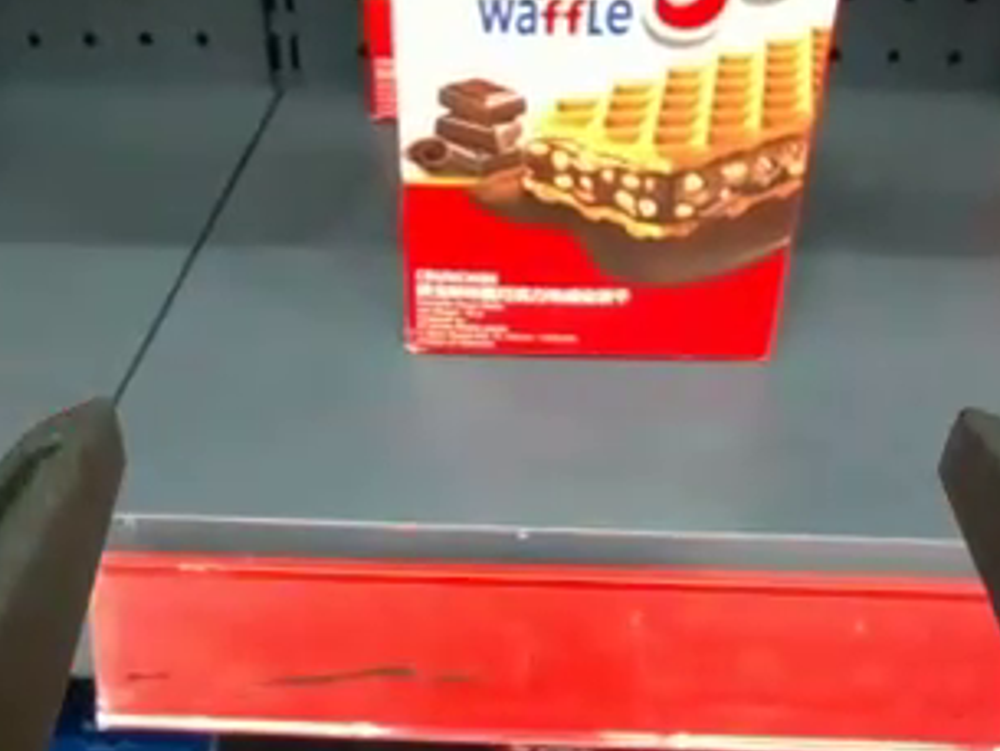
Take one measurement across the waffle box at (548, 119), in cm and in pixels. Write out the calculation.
True size ≈ 9.6 cm
Edges: (401, 119), (818, 119)
Apparent size = 818 − 401 = 417 px
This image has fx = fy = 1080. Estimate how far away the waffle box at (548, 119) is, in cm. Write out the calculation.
Distance from the camera = focal length × true size ÷ apparent size = 1080 × 9.6 ÷ 417 = 24.9 cm
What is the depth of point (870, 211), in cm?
35.8
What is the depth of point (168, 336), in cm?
29.8
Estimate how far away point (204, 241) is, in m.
0.342
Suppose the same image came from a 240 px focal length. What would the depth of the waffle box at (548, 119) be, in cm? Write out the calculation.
Distance from the camera = focal length × true size ÷ apparent size = 240 × 9.6 ÷ 417 = 5.5 cm
